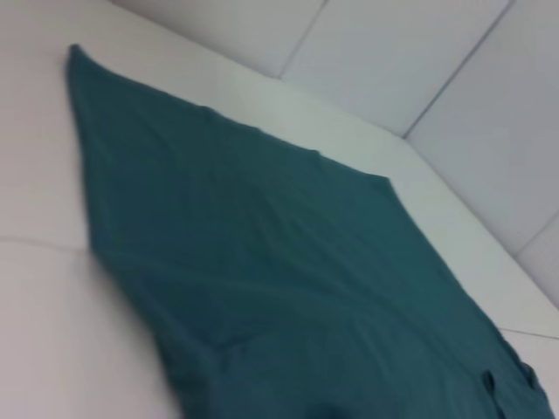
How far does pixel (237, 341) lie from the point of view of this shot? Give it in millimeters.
390 mm

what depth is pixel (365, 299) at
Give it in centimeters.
55.0 cm

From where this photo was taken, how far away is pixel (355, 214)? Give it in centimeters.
71.8 cm

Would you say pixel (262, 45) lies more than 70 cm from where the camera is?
Yes

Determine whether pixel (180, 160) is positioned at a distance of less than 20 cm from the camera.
No

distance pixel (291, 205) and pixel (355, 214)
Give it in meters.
0.128 m

